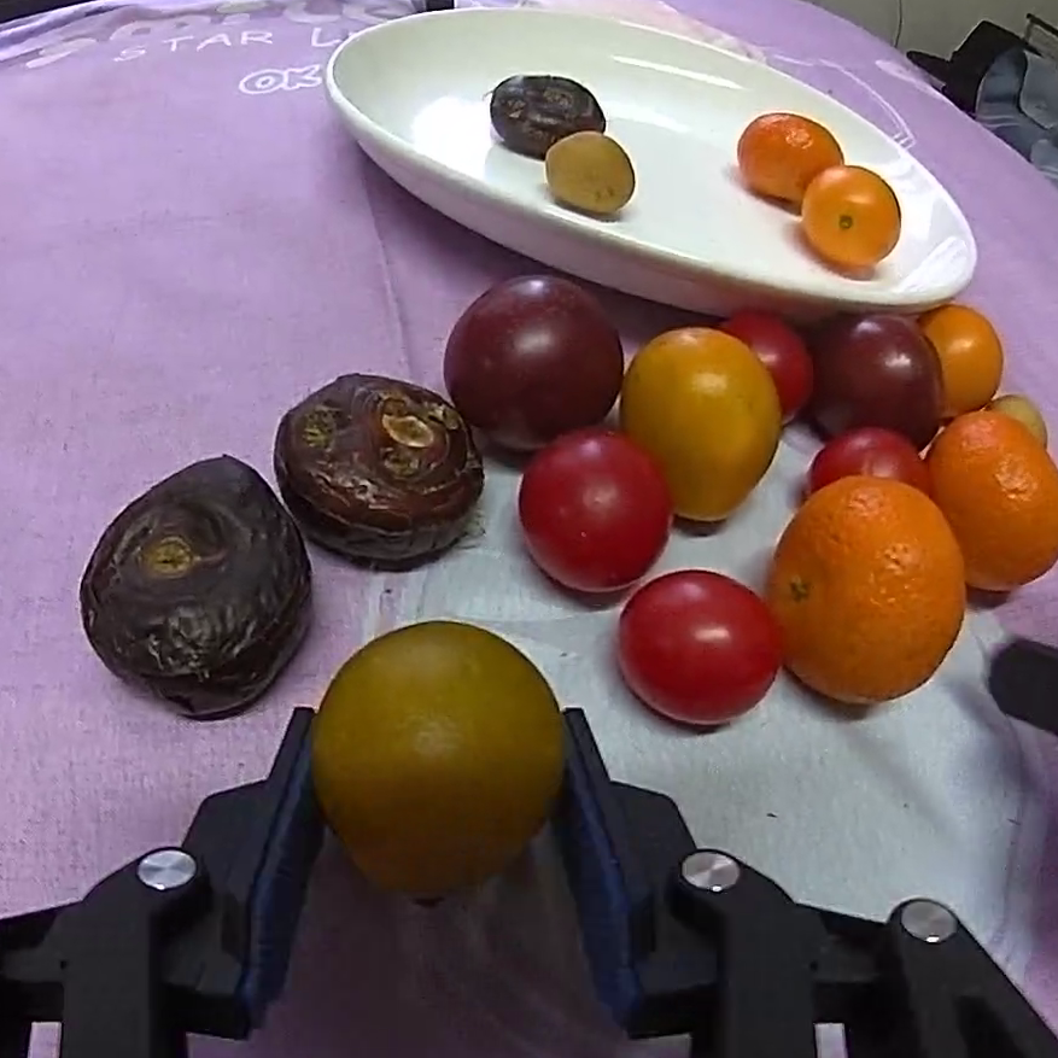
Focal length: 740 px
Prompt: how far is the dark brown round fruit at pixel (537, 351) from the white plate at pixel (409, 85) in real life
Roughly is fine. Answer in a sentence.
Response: That's roughly 7 inches.

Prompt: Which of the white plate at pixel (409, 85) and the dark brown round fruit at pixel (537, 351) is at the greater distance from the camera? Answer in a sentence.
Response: The white plate sits farther back.

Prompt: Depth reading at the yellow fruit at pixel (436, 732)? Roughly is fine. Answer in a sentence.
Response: It's about 4 inches away.

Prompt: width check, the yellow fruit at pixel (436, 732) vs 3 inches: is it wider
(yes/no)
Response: no

